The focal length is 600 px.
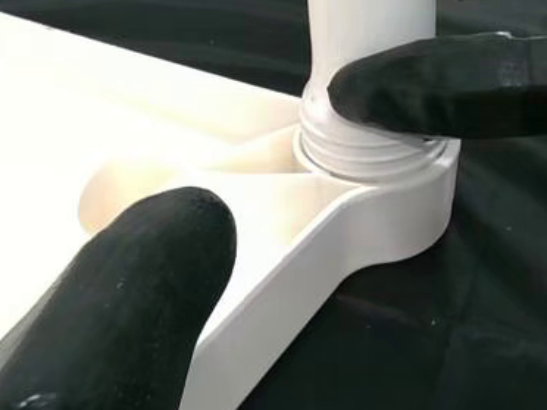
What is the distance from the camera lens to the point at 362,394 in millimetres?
179

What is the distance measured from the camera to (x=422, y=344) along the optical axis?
0.188 m

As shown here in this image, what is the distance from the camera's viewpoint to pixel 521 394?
0.167 meters

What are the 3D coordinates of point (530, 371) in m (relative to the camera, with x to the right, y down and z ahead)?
(0.076, 0.050, 0.172)

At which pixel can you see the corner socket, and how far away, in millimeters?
[375, 184], 187 millimeters

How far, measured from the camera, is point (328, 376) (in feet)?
0.607

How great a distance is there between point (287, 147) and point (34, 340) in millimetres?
163

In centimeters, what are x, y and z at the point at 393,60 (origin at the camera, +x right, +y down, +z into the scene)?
(3.1, -3.8, 15.2)

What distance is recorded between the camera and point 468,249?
214mm

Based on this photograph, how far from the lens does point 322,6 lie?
165mm

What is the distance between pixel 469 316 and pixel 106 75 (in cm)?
19.1

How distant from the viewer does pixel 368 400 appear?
177mm

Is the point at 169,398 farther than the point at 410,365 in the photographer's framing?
No

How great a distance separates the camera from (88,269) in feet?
0.246

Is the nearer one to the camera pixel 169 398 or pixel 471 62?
pixel 169 398

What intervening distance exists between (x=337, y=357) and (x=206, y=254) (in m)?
0.114

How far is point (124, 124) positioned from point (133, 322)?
8.43 inches

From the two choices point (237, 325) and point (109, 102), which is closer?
point (237, 325)
